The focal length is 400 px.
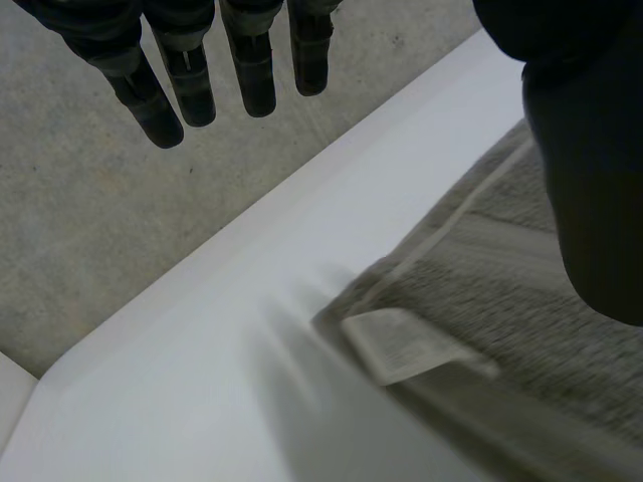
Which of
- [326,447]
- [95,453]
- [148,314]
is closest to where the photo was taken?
[326,447]

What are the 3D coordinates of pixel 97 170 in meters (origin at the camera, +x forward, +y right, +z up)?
(0.548, -0.314, 0.104)

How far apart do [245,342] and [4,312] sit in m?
0.438

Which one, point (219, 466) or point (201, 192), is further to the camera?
point (201, 192)

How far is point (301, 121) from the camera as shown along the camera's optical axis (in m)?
0.650

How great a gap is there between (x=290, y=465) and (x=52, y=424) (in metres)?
0.338

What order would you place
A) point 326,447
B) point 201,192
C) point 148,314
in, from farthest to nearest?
point 201,192 → point 148,314 → point 326,447

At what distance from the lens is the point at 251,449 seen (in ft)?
0.726

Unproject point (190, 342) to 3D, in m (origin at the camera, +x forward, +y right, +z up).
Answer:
(0.370, -0.124, -0.093)

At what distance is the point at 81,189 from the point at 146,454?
1.347 ft

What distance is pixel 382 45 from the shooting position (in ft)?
2.224

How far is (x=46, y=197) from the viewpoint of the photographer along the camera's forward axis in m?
0.530

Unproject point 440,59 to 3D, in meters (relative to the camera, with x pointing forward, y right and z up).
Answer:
(0.726, 0.219, 0.342)

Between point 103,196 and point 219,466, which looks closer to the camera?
point 219,466

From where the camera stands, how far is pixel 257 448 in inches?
8.64

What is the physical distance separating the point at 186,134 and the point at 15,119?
8.18 inches

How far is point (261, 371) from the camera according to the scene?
273mm

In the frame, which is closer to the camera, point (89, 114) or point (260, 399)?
point (260, 399)

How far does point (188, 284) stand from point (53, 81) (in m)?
0.317

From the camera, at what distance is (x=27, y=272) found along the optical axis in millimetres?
539

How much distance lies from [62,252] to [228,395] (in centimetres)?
42.1

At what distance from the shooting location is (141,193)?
22.69 inches

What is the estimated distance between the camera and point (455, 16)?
0.723m
